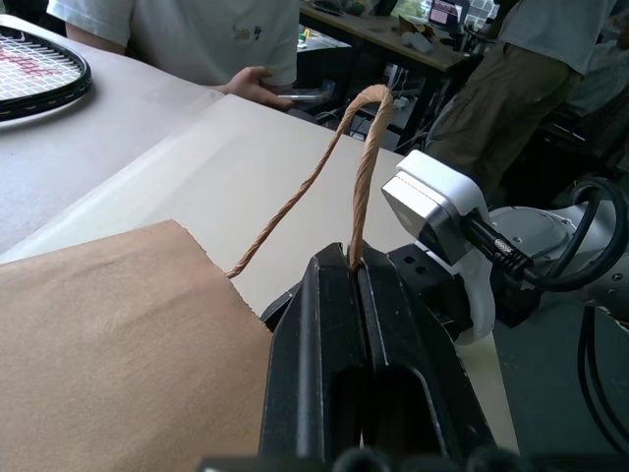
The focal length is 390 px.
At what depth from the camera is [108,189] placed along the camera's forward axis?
1.131ft

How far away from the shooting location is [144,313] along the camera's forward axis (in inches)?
4.42

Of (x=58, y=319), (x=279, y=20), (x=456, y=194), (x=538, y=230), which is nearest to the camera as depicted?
(x=58, y=319)

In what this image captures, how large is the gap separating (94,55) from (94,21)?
0.443 ft

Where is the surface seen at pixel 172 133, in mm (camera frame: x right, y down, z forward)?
(-168, -121, 453)

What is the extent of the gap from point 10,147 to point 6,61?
0.18 m

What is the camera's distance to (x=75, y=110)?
0.43 meters

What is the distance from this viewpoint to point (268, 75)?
2.487 feet

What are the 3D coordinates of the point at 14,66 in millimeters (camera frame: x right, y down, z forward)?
(-346, -196, 439)

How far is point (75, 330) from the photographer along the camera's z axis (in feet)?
0.35

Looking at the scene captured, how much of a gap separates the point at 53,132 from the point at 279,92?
1.597 ft

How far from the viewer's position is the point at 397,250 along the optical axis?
0.776ft

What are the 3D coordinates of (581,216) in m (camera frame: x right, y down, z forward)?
(0.171, -0.012, 0.244)

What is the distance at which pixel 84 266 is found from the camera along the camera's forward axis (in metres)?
0.12

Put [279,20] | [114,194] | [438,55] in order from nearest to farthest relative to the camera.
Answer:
[114,194] → [279,20] → [438,55]

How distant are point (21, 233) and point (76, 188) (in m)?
0.07

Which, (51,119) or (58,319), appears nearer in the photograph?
(58,319)

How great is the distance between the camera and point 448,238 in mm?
182

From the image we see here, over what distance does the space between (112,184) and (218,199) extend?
0.315ft

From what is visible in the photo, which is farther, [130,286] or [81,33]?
[81,33]

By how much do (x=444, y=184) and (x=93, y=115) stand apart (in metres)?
0.42

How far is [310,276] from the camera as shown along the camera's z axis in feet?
0.25
